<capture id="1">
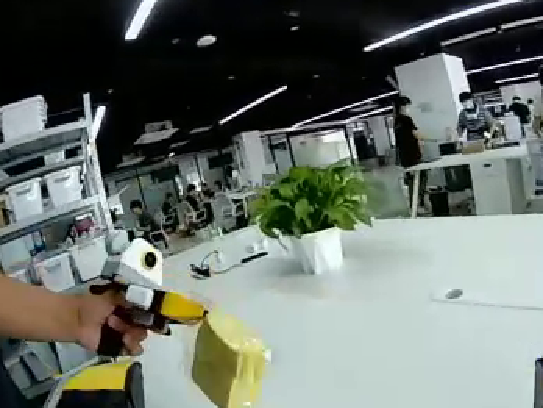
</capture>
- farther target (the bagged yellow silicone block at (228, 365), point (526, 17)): Point (526, 17)
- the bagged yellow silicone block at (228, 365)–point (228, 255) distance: 1.2 m
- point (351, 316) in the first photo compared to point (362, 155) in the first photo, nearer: Point (351, 316) in the first photo
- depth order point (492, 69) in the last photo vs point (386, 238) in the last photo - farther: Point (492, 69) in the last photo
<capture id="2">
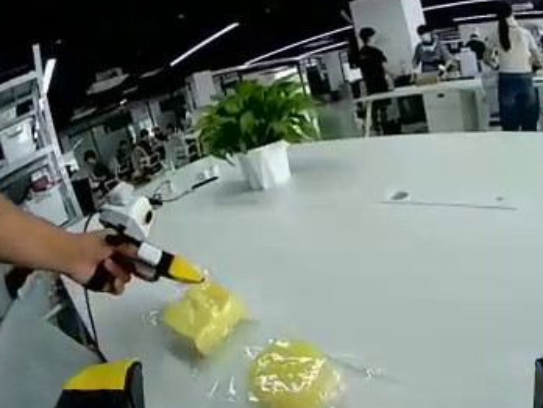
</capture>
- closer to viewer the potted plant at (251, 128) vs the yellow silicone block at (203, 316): The yellow silicone block
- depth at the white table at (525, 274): 0.3 m
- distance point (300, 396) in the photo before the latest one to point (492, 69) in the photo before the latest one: 6.7 m
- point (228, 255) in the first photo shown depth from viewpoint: 1.5 m
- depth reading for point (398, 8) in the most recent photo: 4.5 m
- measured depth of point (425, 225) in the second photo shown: 0.5 m
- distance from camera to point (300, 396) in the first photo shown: 0.4 m
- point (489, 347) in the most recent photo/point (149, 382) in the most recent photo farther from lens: Point (149, 382) in the most recent photo
